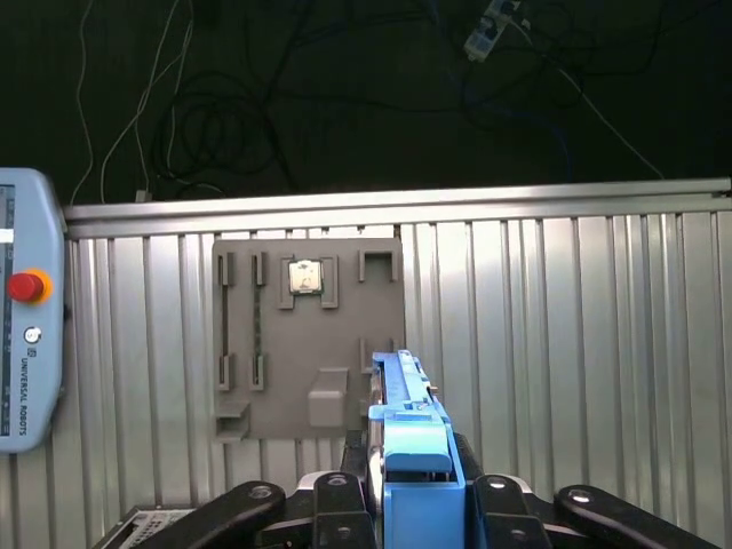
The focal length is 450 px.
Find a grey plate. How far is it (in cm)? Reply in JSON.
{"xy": [307, 336], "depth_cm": 49.3}
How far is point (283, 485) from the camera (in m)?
0.50
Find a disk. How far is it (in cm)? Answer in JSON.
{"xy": [399, 388], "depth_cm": 16.5}
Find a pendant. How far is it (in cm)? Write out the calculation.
Pixel: (28, 310)
Edges: (33, 169), (33, 447)
Size in the image = 447 - 169 = 278 px
Physical size ~ 28.9 cm
Distance = focal length * physical size / size in the image = 450 * 28.9 / 278 = 46.8 cm
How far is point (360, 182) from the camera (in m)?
1.33
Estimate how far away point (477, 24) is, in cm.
132.9
